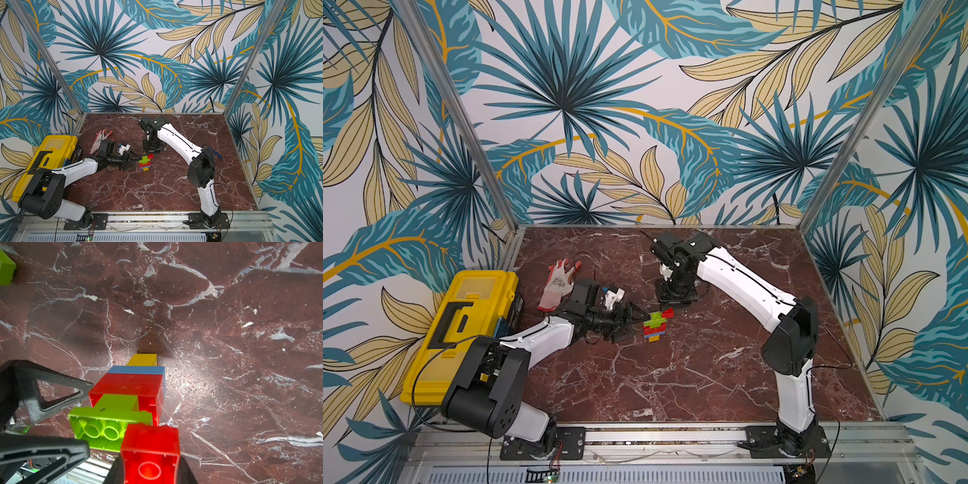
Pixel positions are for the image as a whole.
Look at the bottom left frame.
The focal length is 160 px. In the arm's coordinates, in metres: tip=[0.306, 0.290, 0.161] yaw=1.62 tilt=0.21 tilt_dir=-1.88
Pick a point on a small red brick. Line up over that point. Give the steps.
Small red brick: at (150, 450)
Going straight down, the gripper lands at: (150, 464)
Offset right in the picture ≈ 0.001 m
Offset up in the picture ≈ 0.014 m
Picture right, in the arm's axes = (cos(yaw), sin(yaw)) = (cos(1.62), sin(1.62)) = (-0.049, 0.999)
Picture up, in the arm's axes = (-sin(yaw), cos(yaw)) = (-0.999, -0.049)
Move = offset right * picture right + offset up * picture up = 0.001 * (-0.049, 0.999) + 0.014 * (-0.999, -0.049) = (-0.014, 0.000) m
New position = tip + move = (0.306, 0.290) + (-0.014, 0.000) = (0.292, 0.290) m
Length of the move = sqrt((-0.014)^2 + 0.000^2) = 0.014 m
Lined up before the move (within 0.02 m)? 0.014 < 0.02, so yes
